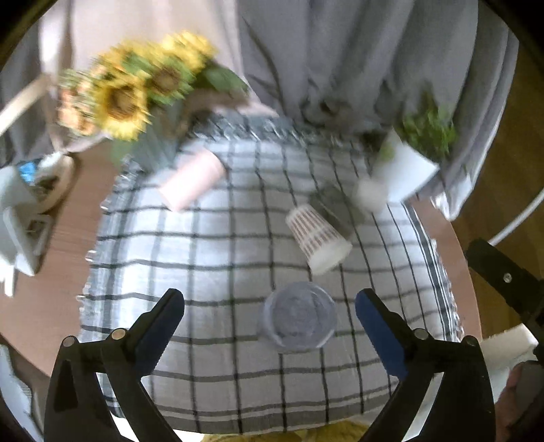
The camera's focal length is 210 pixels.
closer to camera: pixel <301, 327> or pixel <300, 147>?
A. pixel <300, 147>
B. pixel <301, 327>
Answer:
B. pixel <301, 327>
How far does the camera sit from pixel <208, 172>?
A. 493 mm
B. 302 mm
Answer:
B. 302 mm
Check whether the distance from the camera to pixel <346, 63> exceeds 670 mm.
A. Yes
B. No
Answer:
B. No
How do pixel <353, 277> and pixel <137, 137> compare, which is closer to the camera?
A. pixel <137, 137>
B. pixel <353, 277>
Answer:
A. pixel <137, 137>
